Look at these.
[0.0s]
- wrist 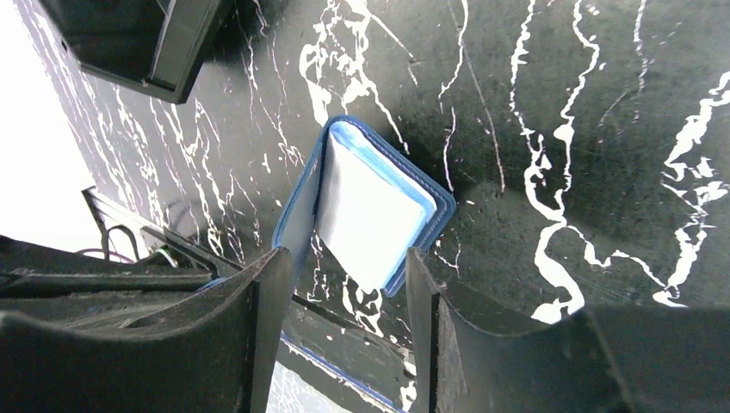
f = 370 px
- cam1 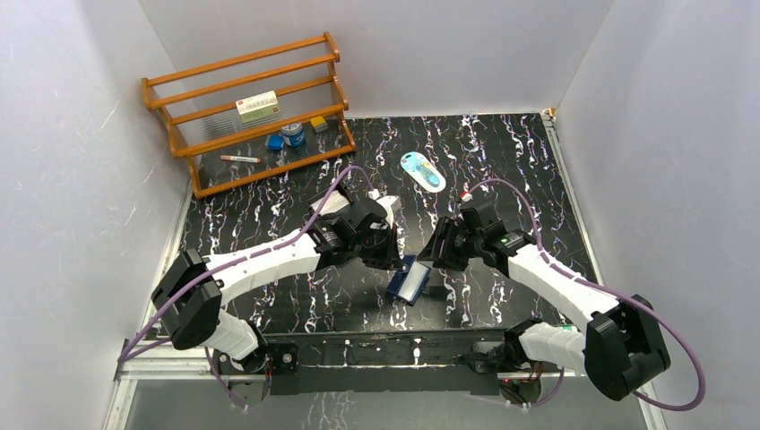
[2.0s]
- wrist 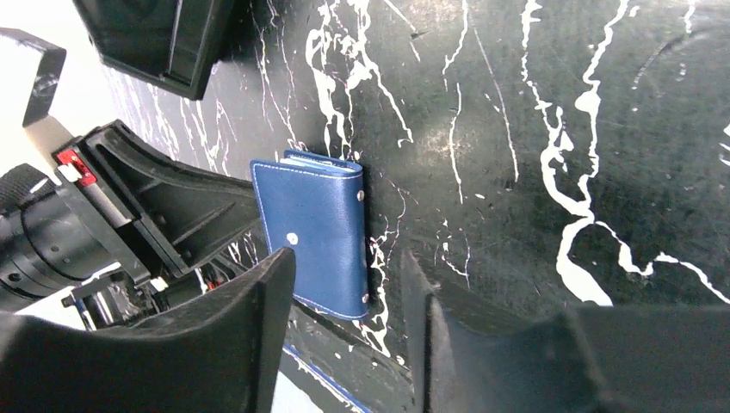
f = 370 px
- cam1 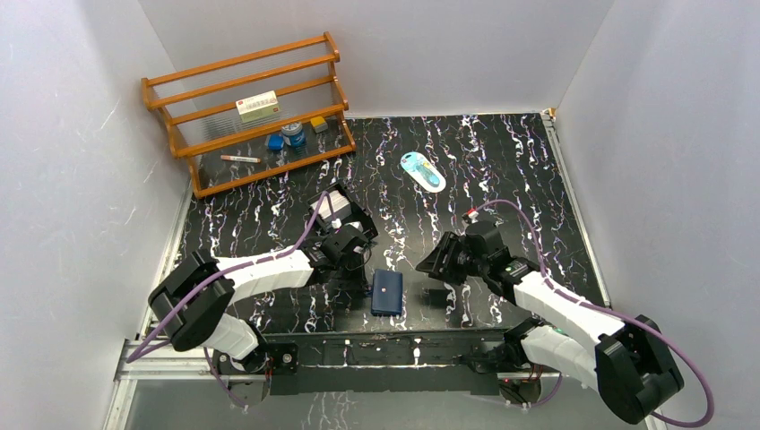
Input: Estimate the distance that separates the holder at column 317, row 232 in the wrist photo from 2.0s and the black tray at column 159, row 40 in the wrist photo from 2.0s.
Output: 19.6cm
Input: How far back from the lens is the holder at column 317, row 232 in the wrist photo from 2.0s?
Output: 23.3cm
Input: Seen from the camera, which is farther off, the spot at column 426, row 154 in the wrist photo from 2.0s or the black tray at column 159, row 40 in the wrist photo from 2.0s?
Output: the black tray at column 159, row 40 in the wrist photo from 2.0s
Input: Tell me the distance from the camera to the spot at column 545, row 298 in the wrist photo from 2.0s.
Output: 16.1cm
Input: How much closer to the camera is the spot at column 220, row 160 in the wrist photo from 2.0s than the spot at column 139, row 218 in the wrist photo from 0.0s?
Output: 20.2cm
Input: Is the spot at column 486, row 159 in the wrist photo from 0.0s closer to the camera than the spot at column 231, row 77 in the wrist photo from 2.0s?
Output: yes
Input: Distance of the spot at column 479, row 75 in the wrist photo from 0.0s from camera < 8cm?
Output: no
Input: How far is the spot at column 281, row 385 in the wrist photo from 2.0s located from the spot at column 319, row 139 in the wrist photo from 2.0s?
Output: 34.9cm
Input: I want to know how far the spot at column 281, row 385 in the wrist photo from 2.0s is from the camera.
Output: 45.7cm
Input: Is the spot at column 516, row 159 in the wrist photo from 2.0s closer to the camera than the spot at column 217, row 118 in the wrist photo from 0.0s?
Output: yes
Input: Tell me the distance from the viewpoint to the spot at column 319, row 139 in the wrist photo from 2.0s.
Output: 23.8cm
